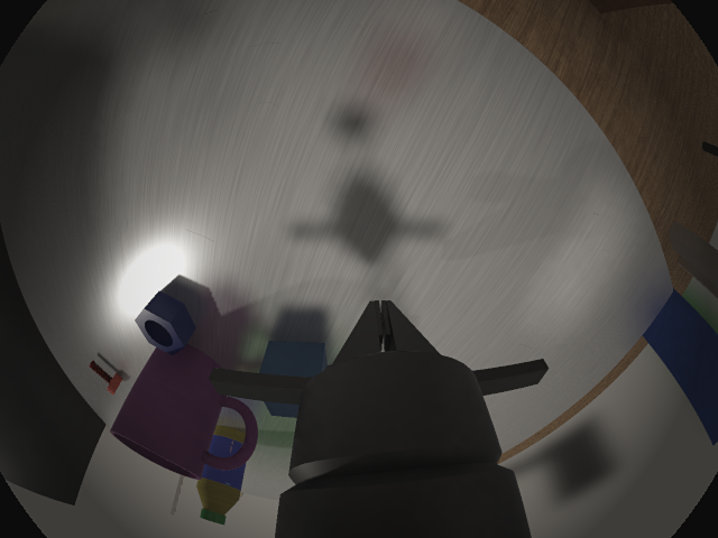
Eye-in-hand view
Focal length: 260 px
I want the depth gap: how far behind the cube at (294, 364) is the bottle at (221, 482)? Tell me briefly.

Roughly 1.6 inches.

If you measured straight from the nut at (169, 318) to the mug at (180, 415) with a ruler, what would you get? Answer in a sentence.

My estimate is 2.6 inches.

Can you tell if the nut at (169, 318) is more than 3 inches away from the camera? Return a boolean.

True

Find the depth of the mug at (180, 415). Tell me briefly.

Roughly 4.8 inches from the viewpoint.

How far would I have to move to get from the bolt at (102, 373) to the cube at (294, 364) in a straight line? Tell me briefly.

roughly 11.8 inches

